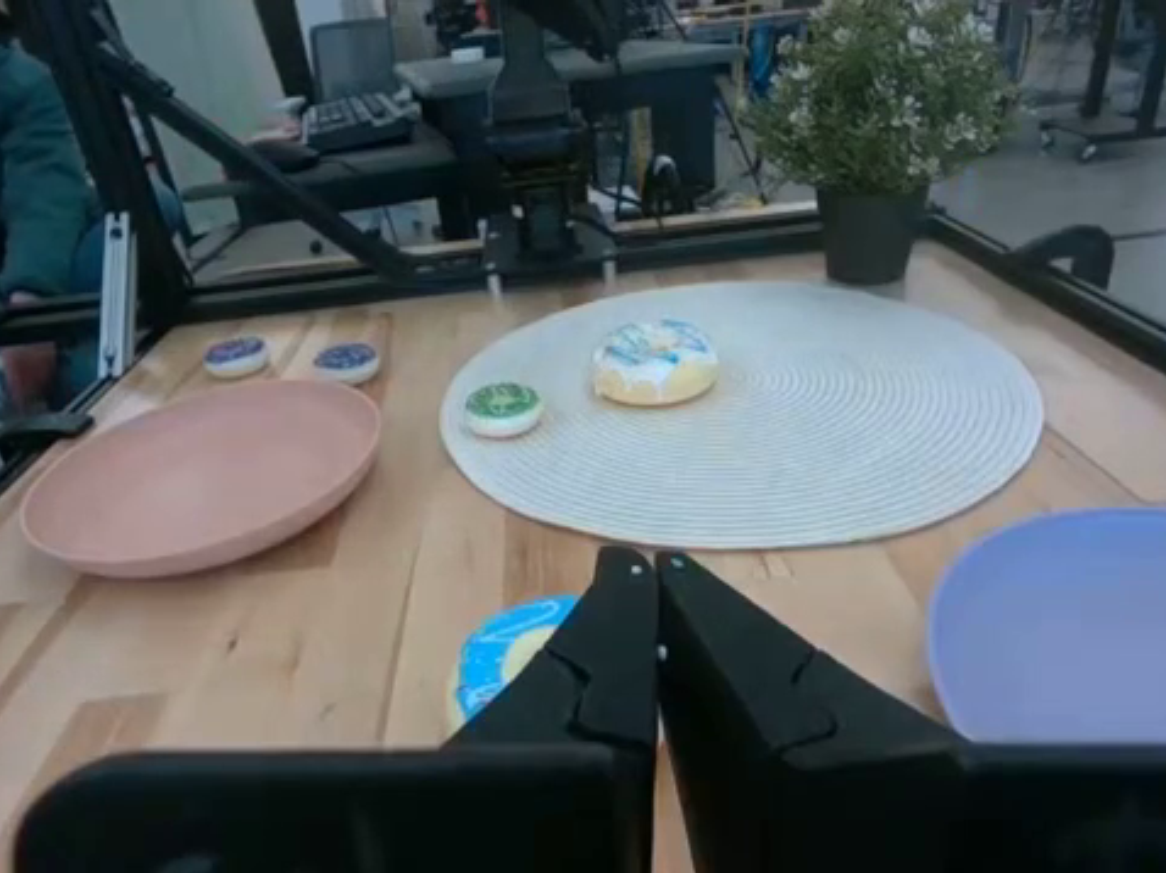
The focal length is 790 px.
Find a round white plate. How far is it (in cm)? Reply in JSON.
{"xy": [842, 423], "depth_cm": 46.2}
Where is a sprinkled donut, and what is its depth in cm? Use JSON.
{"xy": [652, 364], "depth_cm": 50.6}
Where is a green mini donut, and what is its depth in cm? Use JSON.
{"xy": [503, 406], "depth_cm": 49.8}
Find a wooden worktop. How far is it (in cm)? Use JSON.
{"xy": [308, 637], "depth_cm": 34.9}
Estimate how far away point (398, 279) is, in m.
0.738
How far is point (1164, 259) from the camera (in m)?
2.645
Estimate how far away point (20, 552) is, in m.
0.434
